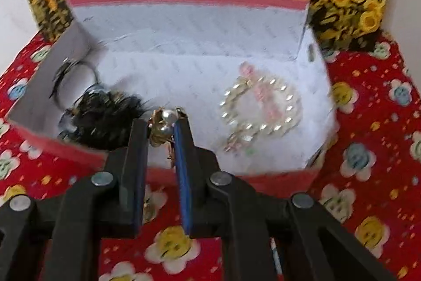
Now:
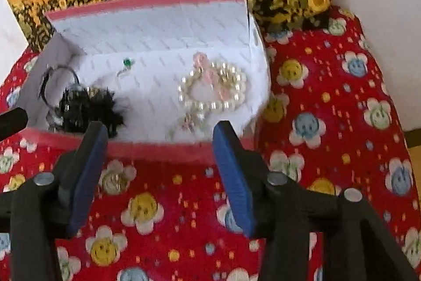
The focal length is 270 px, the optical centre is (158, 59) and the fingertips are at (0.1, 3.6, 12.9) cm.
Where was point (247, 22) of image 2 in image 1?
[301, 35]
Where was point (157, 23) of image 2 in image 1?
[198, 23]
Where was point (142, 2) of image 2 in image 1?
out of view
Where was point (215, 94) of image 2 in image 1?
[264, 113]
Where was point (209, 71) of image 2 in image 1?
[259, 85]
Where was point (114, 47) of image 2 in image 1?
[141, 45]
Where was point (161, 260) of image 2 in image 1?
out of view
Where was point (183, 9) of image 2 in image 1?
[232, 10]
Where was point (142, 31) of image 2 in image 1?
[177, 31]
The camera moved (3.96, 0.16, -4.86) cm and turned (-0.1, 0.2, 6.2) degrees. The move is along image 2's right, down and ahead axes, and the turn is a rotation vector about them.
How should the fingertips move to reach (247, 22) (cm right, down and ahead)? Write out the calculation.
In image 1: (301, 35)
Lens distortion: too large to triangulate
Depth ≈ 29.7 cm
Right of the camera ≈ 10.2 cm
Down from the camera ≈ -4.3 cm
Offset = (right, down, depth) − fingertips = (10.2, -4.3, 29.7) − (0.1, 3.6, 12.9) = (10.1, -7.9, 16.8) cm
If I closed now, would that point be between the fingertips? no
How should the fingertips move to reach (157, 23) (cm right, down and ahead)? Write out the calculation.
In image 1: (198, 23)
Lens distortion: small
Corrected for the turn = (198, 23) rotated by (0.1, -0.2, -6.2) degrees = (193, 18)
Disparity in x = 193 − 157 = 36 px
Pixels from centre = 193 − 158 = 35 px
Depth = (focal length × move right − pixels from centre × move ahead) / disparity = (270 × 3.96 − 35 × (-4.86)) / 36 = (1069.2 − (-170.1)) / 36 = 1239.3 / 36 = 34.4 cm
Right of the camera = (x − centre x) × depth / focal length = (157 − 158) × 34.4 / 270 = -0.1 cm
Down from the camera = (y − centre y) × depth / focal length = (23 − 59) × 34.4 / 270 = -4.6 cm
Offset = (right, down, depth) − fingertips = (-0.1, -4.6, 34.4) − (0.1, 3.6, 12.9) = (-0.2, -8.2, 21.5) cm
If I closed now, would that point be between the fingertips? no
